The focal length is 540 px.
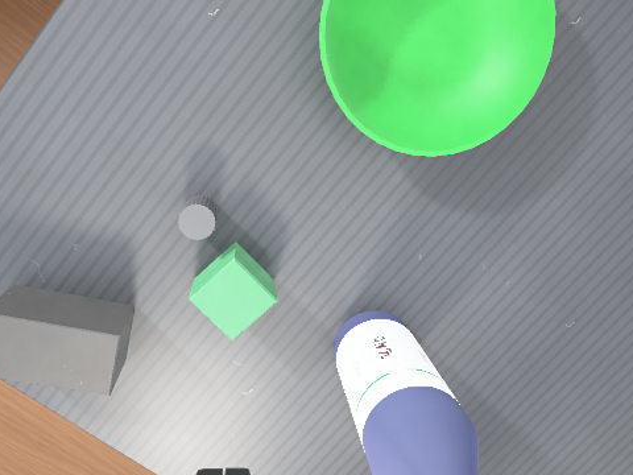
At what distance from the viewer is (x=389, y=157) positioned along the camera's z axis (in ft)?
1.16

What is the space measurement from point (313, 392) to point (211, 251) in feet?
0.42

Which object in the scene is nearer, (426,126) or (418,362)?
(418,362)

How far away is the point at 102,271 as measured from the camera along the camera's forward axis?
0.35 meters

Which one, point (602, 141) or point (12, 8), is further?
point (12, 8)

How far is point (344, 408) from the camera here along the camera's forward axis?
398mm

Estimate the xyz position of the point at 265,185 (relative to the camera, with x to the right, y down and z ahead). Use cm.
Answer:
(-3.3, -3.3, 34.8)

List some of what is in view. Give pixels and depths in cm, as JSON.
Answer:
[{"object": "bowl", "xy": [434, 67], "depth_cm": 33.8}, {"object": "cap", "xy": [198, 218], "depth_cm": 31.9}, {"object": "cube", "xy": [234, 290], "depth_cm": 32.4}, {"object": "bottle", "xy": [401, 401], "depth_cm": 27.4}, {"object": "box", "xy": [54, 339], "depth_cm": 30.8}]

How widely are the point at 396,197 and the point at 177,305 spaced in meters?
0.16

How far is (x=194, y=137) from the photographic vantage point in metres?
0.33

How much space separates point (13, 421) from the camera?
41.01 inches

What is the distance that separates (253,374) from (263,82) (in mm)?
198

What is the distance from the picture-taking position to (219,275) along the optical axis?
32.0 centimetres

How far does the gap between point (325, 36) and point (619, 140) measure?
0.704ft

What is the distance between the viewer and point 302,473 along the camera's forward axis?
40.9cm

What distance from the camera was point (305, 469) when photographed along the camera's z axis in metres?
0.41

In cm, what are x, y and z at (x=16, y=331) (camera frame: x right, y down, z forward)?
(-17.3, 5.4, 30.4)

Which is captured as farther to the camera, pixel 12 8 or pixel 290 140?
pixel 12 8
